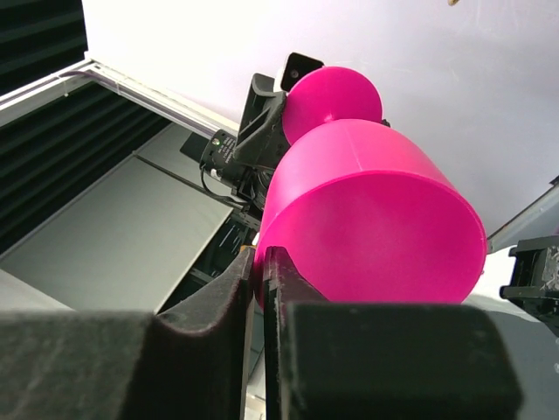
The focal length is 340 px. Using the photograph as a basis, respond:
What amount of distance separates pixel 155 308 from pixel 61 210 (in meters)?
1.16

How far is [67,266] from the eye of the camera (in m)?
2.51

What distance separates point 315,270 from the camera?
0.567 feet

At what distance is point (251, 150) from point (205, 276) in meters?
2.63

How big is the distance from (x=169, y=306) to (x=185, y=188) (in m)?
1.09

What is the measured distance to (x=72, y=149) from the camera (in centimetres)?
253.8

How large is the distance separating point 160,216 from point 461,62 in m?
2.74

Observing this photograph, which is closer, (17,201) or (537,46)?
(537,46)

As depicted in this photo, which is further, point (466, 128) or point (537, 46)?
point (466, 128)

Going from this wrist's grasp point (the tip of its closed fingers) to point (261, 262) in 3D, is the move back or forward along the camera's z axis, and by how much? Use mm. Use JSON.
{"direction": "back", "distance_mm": 19}

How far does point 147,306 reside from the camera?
2.45 meters

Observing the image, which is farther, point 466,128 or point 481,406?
point 466,128

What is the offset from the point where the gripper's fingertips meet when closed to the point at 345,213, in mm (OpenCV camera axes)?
(42, -16, 27)

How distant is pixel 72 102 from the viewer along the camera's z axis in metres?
2.34

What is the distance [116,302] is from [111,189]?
1049mm

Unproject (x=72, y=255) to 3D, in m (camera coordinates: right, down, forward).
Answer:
(-1.559, 0.320, 2.562)

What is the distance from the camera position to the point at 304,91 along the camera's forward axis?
244 mm

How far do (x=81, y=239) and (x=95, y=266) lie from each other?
276mm

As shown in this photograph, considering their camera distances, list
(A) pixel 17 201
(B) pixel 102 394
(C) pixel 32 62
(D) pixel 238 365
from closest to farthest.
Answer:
(B) pixel 102 394 → (D) pixel 238 365 → (C) pixel 32 62 → (A) pixel 17 201

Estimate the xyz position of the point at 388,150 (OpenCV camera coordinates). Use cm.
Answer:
(4.2, -2.5, 13.4)

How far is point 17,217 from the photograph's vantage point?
2.43 m

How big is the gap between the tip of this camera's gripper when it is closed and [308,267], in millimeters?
34

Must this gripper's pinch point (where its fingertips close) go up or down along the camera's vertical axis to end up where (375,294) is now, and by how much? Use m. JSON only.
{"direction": "down", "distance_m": 0.021}

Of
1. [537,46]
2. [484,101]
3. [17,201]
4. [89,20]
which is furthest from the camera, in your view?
[17,201]

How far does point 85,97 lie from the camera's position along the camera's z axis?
243.5 cm

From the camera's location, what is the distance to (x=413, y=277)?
0.517ft

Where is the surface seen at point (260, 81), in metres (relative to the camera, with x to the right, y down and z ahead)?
(-0.019, -0.126, 0.328)
